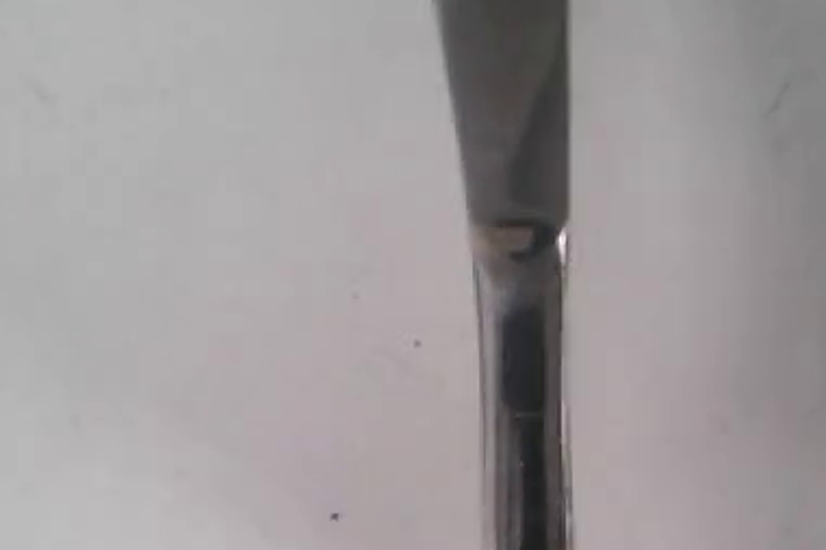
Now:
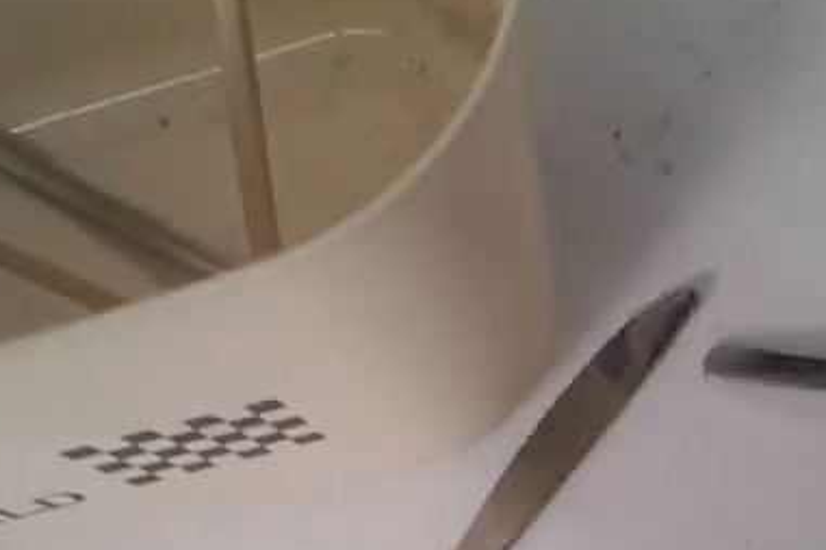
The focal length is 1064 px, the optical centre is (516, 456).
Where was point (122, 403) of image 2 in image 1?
out of view
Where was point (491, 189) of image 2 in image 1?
out of view
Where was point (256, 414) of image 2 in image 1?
out of view
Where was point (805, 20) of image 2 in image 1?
out of view
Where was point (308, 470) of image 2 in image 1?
out of view
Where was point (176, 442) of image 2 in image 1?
out of view
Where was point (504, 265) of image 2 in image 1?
out of view
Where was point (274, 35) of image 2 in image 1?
out of view
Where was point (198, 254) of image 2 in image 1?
out of view
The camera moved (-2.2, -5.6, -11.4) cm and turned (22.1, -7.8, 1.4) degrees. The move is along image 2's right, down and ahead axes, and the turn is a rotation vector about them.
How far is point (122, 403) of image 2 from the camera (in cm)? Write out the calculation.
In image 1: out of view, so can't triangulate
Estimated depth: about 20.4 cm
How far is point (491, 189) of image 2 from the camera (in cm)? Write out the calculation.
In image 1: out of view, so can't triangulate
Estimated depth: about 19.9 cm
